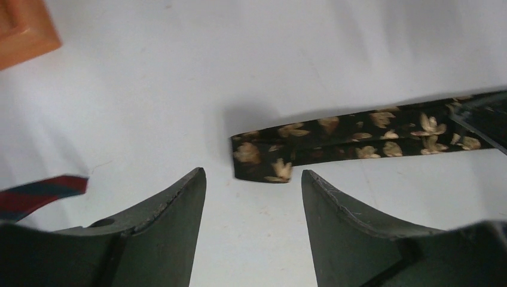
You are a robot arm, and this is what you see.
The fabric near column 409, row 130 left of the gripper?
A) No B) Yes
A)
How far does the hand have to reach forward to get level with the fabric near column 409, row 130?
A) 82.3 centimetres B) 22.3 centimetres C) 42.9 centimetres D) 11.6 centimetres
D)
